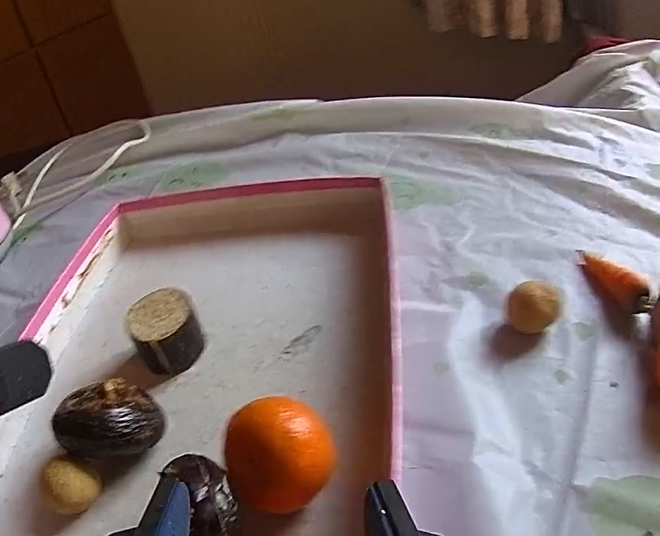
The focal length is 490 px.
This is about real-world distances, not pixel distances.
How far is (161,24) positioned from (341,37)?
2.131 feet

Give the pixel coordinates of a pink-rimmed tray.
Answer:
(382, 302)

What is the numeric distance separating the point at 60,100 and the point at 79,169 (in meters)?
1.060

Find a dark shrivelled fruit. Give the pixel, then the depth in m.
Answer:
[111, 418], 0.168 m

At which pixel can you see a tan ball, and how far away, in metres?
(533, 307), 0.216 metres

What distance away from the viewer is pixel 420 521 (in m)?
0.156

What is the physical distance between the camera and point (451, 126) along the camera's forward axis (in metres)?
0.413

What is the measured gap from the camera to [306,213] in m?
0.313

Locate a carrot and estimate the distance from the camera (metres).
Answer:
[615,280], 0.234 metres

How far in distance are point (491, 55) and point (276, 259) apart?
3.468 feet

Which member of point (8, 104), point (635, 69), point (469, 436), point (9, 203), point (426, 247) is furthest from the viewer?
point (8, 104)

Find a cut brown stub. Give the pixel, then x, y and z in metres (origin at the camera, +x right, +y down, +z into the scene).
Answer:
(166,334), at (-0.074, 0.029, 0.212)

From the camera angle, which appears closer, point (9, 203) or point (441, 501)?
point (441, 501)

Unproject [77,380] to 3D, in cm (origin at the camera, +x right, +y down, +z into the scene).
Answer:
(-13.4, 5.6, 22.9)

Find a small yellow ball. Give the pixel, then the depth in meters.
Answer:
(71, 485), 0.156 meters

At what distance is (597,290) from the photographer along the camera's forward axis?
245mm

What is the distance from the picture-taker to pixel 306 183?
0.309m

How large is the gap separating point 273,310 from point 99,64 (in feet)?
5.182

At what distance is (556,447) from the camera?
174 millimetres

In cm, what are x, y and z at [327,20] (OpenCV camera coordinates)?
(1.2, -70.3, 125.0)

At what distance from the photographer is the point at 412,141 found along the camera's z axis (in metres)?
0.397

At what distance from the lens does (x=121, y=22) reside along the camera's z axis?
1495 mm

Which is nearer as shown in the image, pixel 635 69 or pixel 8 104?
pixel 635 69
